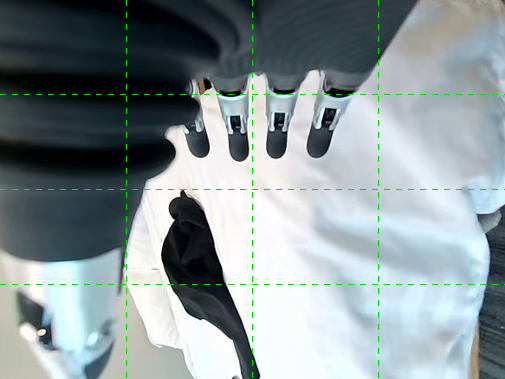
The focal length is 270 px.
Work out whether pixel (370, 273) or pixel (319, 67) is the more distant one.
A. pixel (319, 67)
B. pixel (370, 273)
B
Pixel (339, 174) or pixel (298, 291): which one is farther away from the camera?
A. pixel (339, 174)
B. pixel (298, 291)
B
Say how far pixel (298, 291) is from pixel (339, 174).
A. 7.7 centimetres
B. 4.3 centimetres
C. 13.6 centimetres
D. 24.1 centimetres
C
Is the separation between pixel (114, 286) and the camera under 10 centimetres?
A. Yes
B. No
A
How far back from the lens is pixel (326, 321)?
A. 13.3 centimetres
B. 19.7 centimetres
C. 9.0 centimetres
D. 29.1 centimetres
D
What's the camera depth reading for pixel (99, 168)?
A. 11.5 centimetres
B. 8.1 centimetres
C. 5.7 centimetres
C
